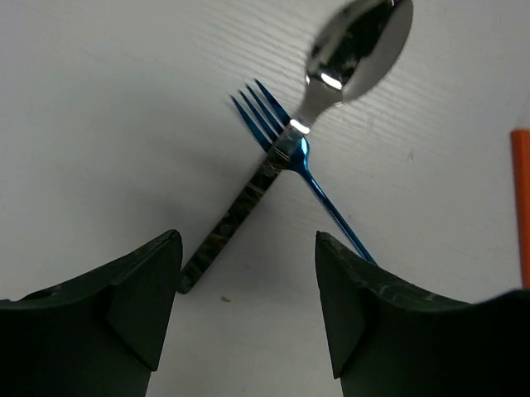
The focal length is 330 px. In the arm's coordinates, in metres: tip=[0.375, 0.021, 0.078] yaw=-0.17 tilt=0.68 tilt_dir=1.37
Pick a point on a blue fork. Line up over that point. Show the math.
Blue fork: pixel (271, 130)
Going straight down, the gripper lands at: (248, 212)
Error right in the picture ≈ 0.014 m
Error up in the picture ≈ 0.049 m
Picture right, in the arm's axes = (cos(yaw), sin(yaw)) = (cos(-0.17), sin(-0.17)) = (0.986, -0.169)
Picture up, in the arm's axes = (-sin(yaw), cos(yaw)) = (0.169, 0.986)
Move = error right × picture right + error up × picture up = 0.014 × (0.986, -0.169) + 0.049 × (0.169, 0.986) = (0.022, 0.046) m
Goal = tip + move = (0.375, 0.021) + (0.022, 0.046) = (0.397, 0.067) m
Length of the move = √(0.022² + 0.046²) = 0.051 m
Lined up already (within 0.02 m)? 0.051 ≥ 0.02, so no
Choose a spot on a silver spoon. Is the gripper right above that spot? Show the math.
Silver spoon: pixel (359, 45)
Going straight down, the gripper lands at: (248, 212)
Error right in the picture ≈ 0.057 m
Error up in the picture ≈ 0.090 m
Picture right, in the arm's axes = (cos(yaw), sin(yaw)) = (cos(-0.17), sin(-0.17)) = (0.986, -0.169)
Picture up, in the arm's axes = (-sin(yaw), cos(yaw)) = (0.169, 0.986)
Move = error right × picture right + error up × picture up = 0.057 × (0.986, -0.169) + 0.090 × (0.169, 0.986) = (0.071, 0.079) m
Goal = tip + move = (0.375, 0.021) + (0.071, 0.079) = (0.446, 0.100) m
Length of the move = √(0.071² + 0.079²) = 0.106 m
Lined up (within 0.02 m)? 0.106 ≥ 0.02, so no
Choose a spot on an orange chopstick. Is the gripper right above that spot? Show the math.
Orange chopstick: pixel (519, 136)
Going straight down, the gripper lands at: (248, 212)
Error right in the picture ≈ 0.163 m
Error up in the picture ≈ 0.045 m
Picture right, in the arm's axes = (cos(yaw), sin(yaw)) = (cos(-0.17), sin(-0.17)) = (0.986, -0.169)
Picture up, in the arm's axes = (-sin(yaw), cos(yaw)) = (0.169, 0.986)
Move = error right × picture right + error up × picture up = 0.163 × (0.986, -0.169) + 0.045 × (0.169, 0.986) = (0.168, 0.017) m
Goal = tip + move = (0.375, 0.021) + (0.168, 0.017) = (0.543, 0.038) m
Length of the move = √(0.168² + 0.017²) = 0.169 m
Lined up (within 0.02 m)? 0.169 ≥ 0.02, so no
